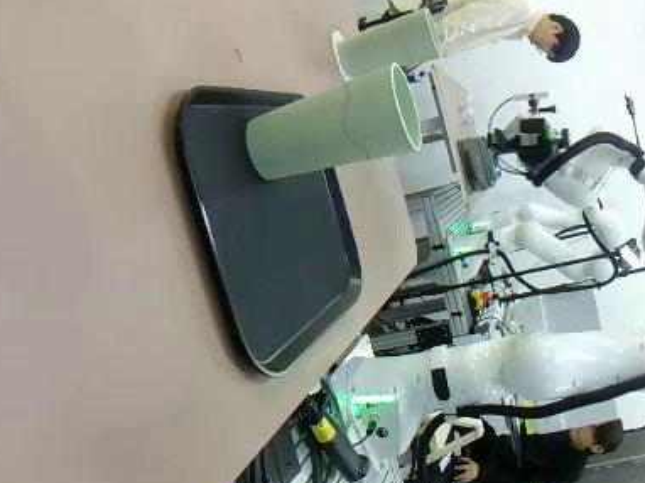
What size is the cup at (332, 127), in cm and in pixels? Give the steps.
Actual span ≈ 16.4 cm
Edge pixels: (248, 153), (415, 103)
Span in pixels = √((415 - 248)² + (153 - 103)²) = 174 px
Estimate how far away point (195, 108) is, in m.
0.490
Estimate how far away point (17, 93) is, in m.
0.297
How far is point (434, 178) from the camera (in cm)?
220.6
